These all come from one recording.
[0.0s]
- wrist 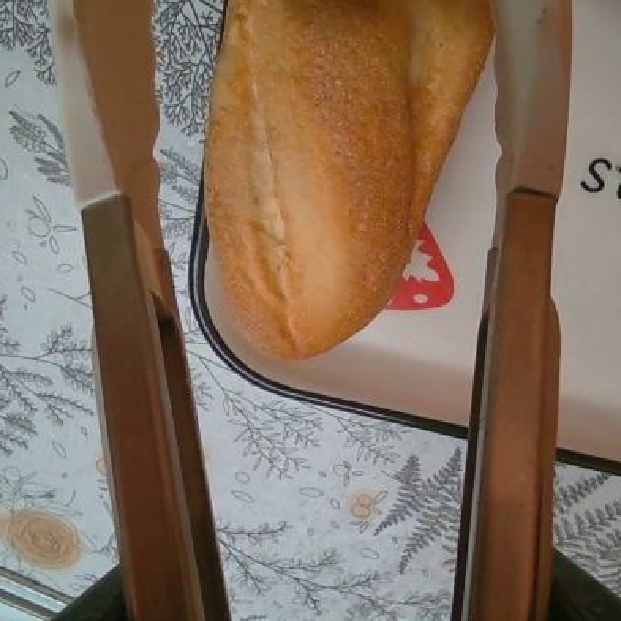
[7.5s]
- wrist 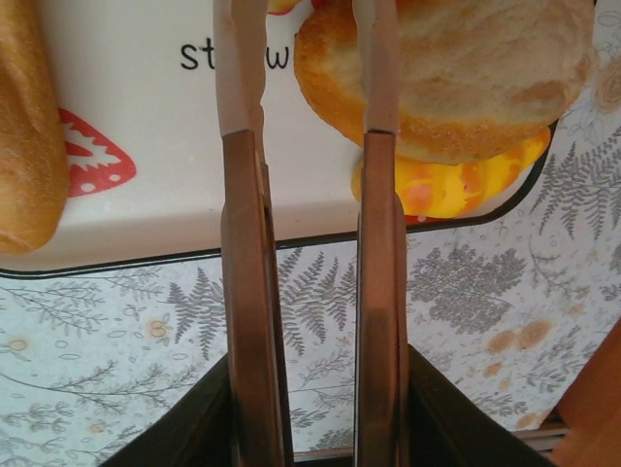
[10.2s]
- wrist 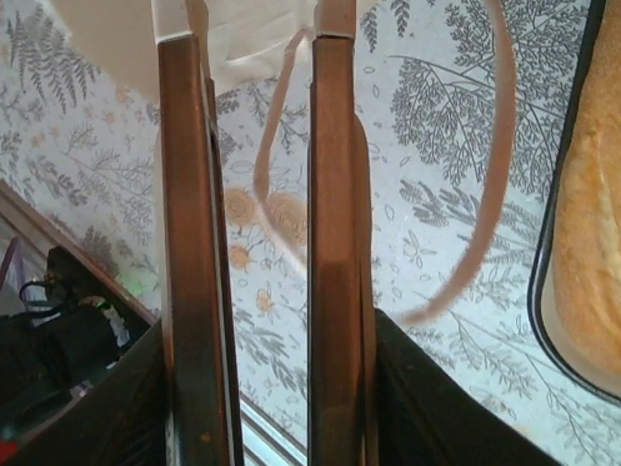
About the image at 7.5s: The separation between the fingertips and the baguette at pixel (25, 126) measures 135 mm.
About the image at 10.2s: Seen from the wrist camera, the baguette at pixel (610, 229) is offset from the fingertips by 124 mm right.
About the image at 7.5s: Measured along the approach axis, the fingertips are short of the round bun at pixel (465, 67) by 91 mm.
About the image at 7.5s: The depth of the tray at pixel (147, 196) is 202 mm.
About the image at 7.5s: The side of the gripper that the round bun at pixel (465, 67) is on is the right.
